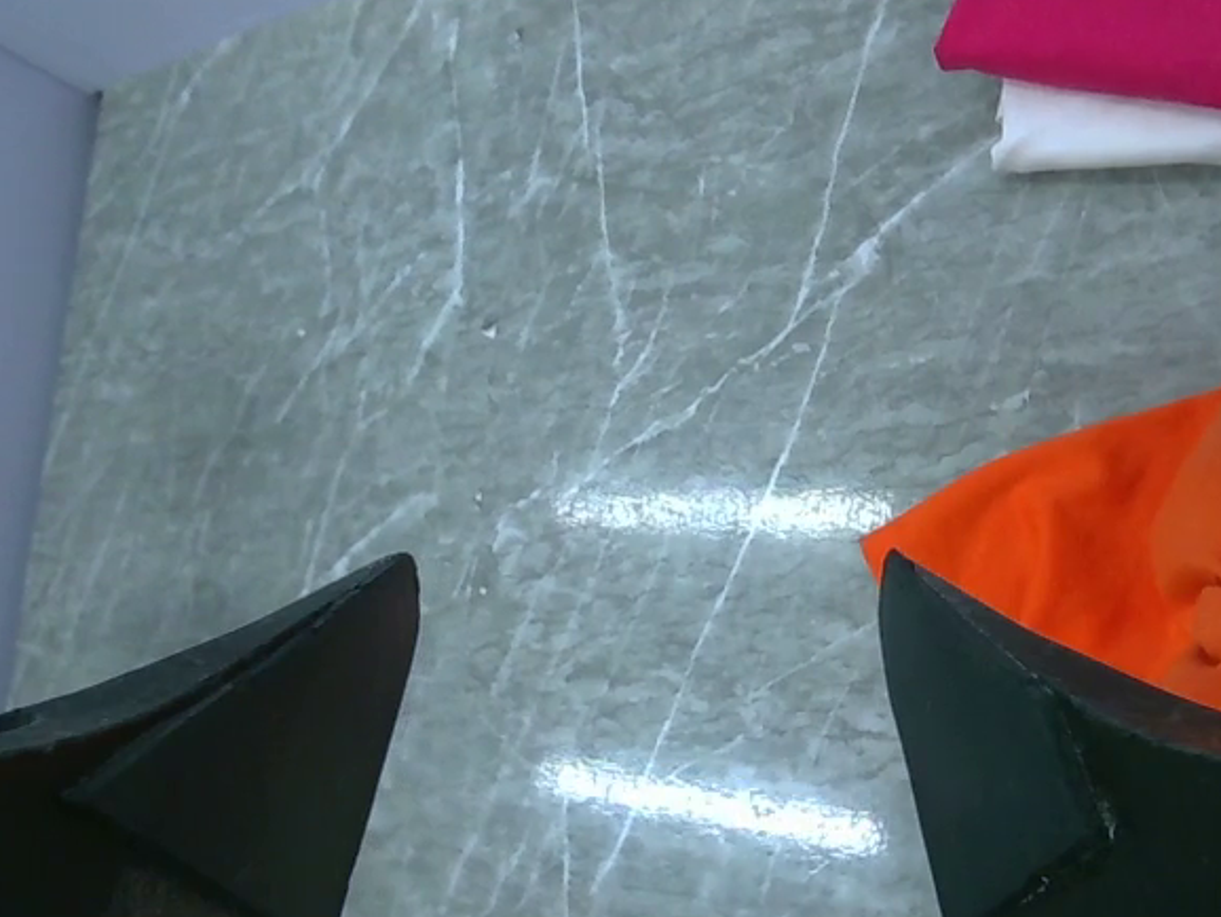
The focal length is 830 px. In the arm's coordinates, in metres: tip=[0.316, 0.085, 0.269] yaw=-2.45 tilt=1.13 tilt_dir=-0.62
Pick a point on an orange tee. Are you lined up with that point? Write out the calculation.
Orange tee: at (1156, 539)
Spot straight below the gripper: (937, 609)
Offset right in the image ≈ 0.088 m
Offset up in the image ≈ 0.021 m
Image right, in the arm's axes = (cos(yaw), sin(yaw)) = (cos(-2.45), sin(-2.45)) = (-0.770, -0.638)
Image up, in the arm's axes = (-sin(yaw), cos(yaw)) = (0.638, -0.770)
Move = offset right × image right + offset up × image up = 0.088 × (-0.770, -0.638) + 0.021 × (0.638, -0.770) = (-0.054, -0.072) m
Target = tip + move = (0.316, 0.085) + (-0.054, -0.072) = (0.262, 0.013) m
Distance to move = √((-0.054)² + (-0.072)²) = 0.090 m
Lined up (within 0.02 m)? 0.090 ≥ 0.02, so no
